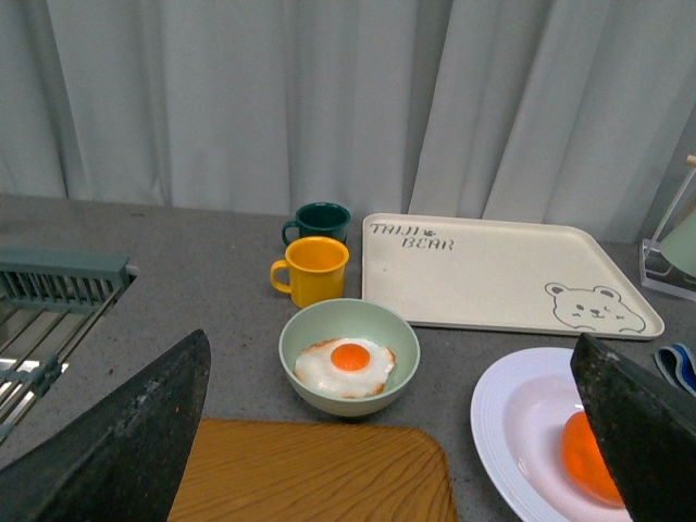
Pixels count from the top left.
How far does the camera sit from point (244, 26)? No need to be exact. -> 23 in
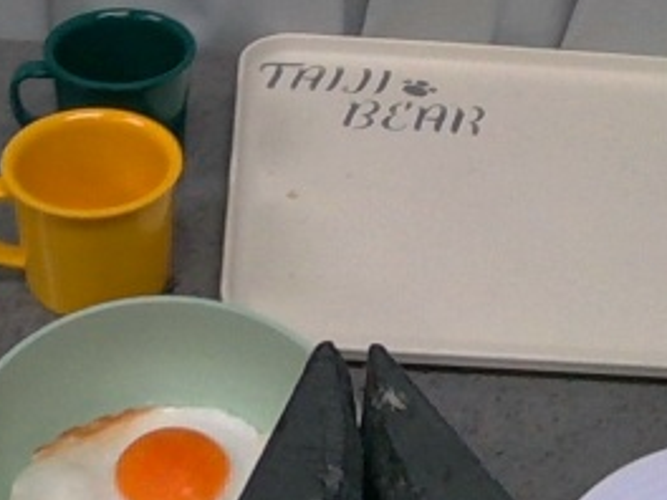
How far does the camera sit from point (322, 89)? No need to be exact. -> 24 in
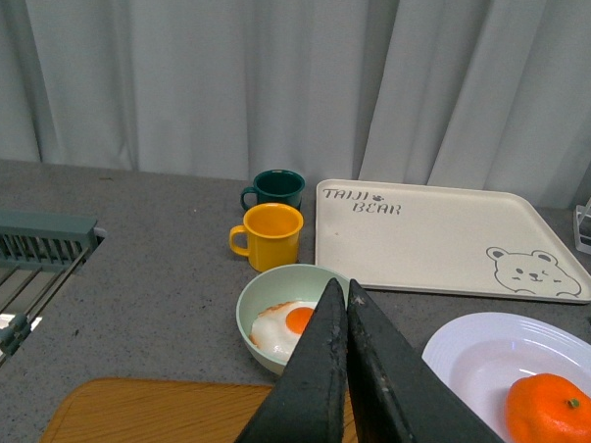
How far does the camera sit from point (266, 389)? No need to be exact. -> 14 in
